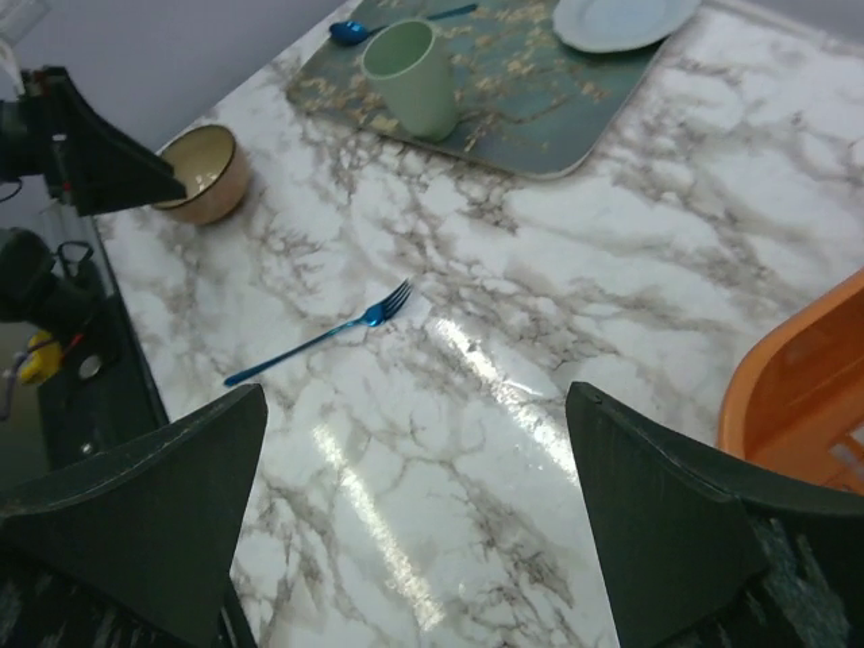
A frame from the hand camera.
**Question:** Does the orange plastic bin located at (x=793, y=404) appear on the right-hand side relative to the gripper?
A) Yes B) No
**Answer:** A) Yes

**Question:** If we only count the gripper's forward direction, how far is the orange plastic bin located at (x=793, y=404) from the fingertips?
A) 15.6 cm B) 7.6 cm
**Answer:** B) 7.6 cm

